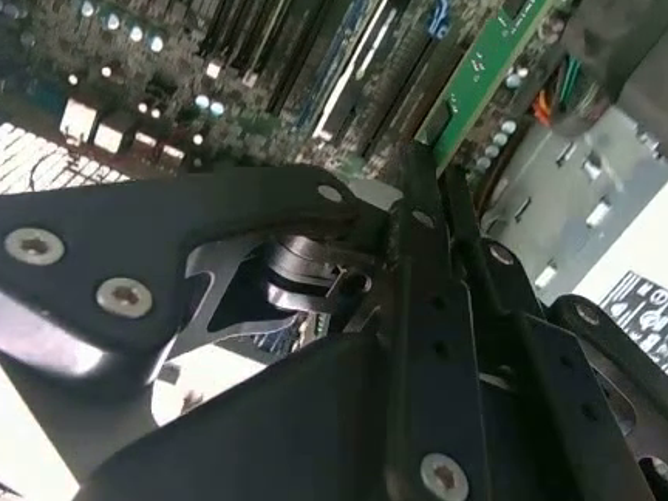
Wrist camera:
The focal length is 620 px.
<question>Does the surface at (412, 396) lie farther from the camera than the surface at (47, 81)?</question>
<answer>no</answer>
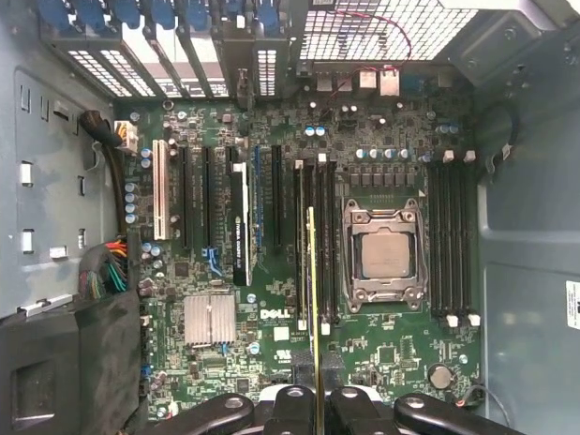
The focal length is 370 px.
<question>Does the surface at (303, 318) lie farther from the camera than the surface at (117, 305)?</question>
<answer>yes</answer>
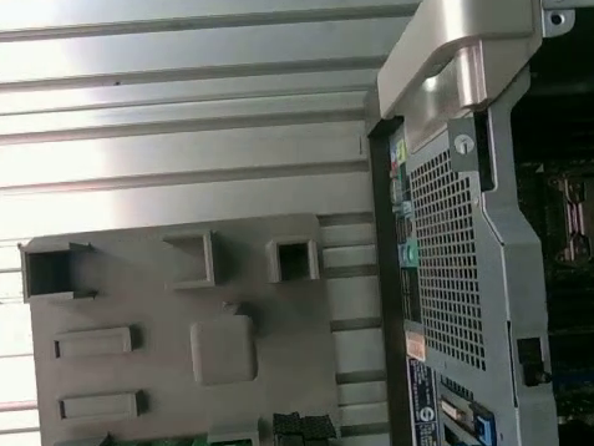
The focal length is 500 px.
<question>Does the surface at (463, 425) lie farther from the camera than the surface at (176, 370)?</question>
<answer>no</answer>
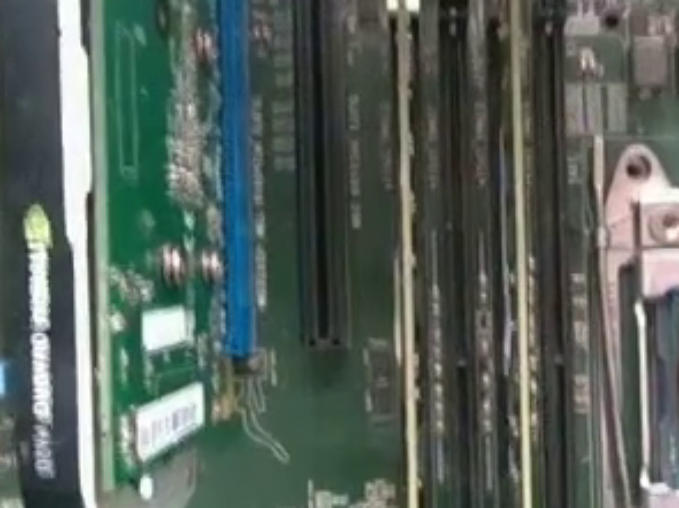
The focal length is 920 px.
<question>Does the surface at (157, 412) lie farther from the camera than the surface at (217, 28)?</question>
<answer>no</answer>
